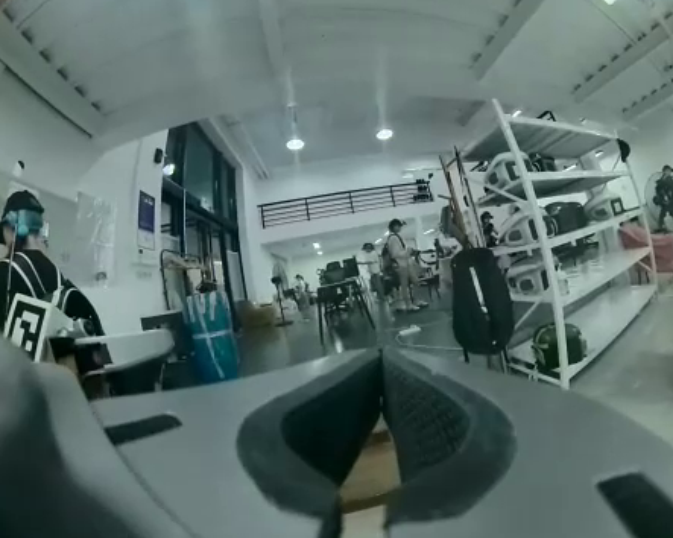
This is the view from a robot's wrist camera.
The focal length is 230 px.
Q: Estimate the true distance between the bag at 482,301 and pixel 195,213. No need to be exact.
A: ~4.6 m.
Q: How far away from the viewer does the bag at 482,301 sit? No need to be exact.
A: ~1.0 m.
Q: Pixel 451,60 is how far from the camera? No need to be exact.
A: ~1.4 m.
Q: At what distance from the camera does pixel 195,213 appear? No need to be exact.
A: ~4.0 m.
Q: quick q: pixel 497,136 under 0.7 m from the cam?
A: No.
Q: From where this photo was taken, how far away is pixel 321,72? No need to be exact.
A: ~1.5 m.
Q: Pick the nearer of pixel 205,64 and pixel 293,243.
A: Pixel 205,64.
